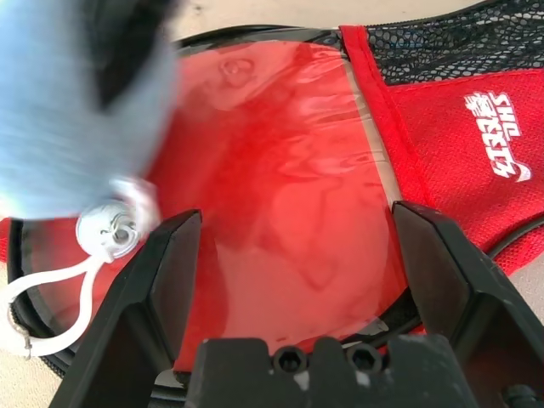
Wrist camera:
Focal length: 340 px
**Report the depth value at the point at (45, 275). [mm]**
115

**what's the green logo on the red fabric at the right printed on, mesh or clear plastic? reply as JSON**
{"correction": "the logo is white, not green", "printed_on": "red woven mesh-like fabric"}

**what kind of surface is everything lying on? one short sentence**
It's all lying on a plain beige surface.

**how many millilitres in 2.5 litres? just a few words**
2,500 millilitres

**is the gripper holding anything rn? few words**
Nothing, the jaws are open

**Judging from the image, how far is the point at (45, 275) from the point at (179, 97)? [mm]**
93

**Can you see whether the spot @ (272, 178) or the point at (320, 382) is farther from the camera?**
spot @ (272, 178)

